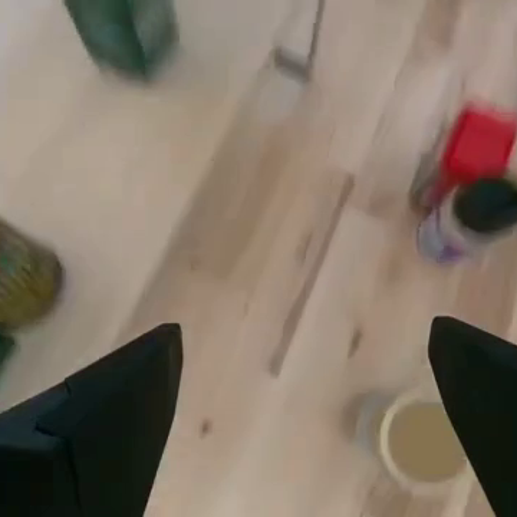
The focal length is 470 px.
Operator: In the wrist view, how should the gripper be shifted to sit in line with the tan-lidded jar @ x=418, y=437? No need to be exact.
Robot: right: 8 centimetres / down: 14 centimetres
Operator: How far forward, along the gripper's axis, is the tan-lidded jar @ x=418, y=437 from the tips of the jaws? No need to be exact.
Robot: 13 centimetres
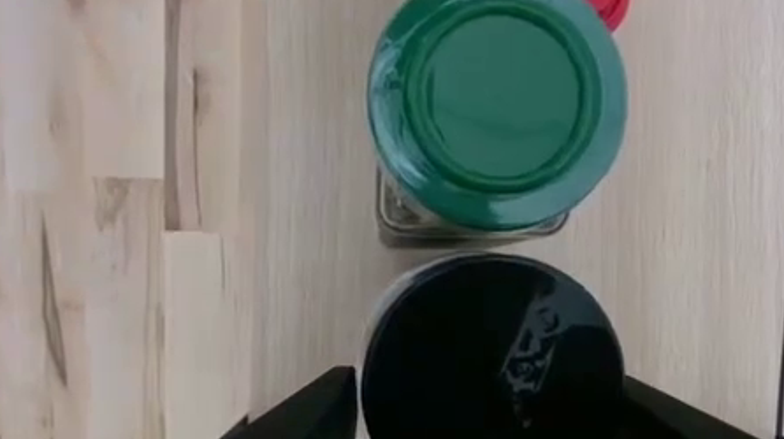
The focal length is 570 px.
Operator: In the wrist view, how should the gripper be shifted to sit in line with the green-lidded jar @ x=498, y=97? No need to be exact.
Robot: right: 0 centimetres / up: 5 centimetres
